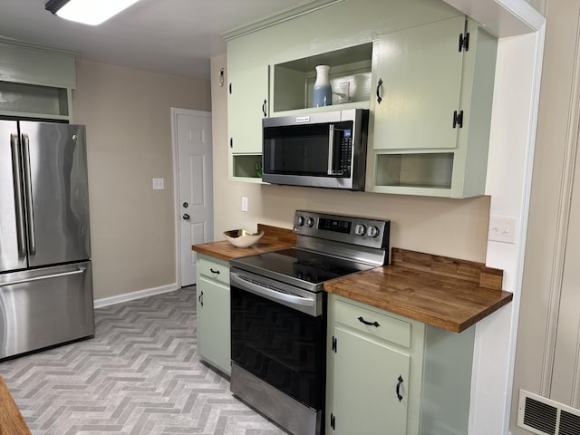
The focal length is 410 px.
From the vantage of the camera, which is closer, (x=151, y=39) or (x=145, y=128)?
(x=151, y=39)

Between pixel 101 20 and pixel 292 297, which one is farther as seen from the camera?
pixel 101 20

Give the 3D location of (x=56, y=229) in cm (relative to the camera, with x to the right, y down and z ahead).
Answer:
(-178, 9, 309)

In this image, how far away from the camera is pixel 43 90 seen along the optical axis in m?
3.49

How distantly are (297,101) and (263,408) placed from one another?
1.93 metres

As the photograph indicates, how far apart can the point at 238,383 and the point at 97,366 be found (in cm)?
117

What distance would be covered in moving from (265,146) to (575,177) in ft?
5.32

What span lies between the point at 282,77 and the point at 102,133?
2.18 m

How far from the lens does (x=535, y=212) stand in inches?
72.6

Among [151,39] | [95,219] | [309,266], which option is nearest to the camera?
[309,266]

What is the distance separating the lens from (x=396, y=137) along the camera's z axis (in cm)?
194

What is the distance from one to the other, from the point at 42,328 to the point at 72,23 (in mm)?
2222

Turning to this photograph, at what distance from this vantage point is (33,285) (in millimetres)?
3033

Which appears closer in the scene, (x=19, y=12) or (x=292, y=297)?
(x=292, y=297)

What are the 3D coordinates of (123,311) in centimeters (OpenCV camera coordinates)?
(-164, 92, 399)

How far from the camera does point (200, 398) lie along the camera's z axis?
8.40 feet

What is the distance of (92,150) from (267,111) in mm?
2146

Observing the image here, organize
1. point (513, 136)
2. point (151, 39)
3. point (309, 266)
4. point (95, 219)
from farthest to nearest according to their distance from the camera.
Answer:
point (95, 219)
point (151, 39)
point (309, 266)
point (513, 136)

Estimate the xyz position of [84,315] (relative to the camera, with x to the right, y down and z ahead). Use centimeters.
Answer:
(-168, 80, 332)

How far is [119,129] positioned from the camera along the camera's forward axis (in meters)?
4.01

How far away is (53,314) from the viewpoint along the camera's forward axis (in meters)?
3.15

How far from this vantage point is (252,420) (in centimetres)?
235

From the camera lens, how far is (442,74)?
1.75 metres
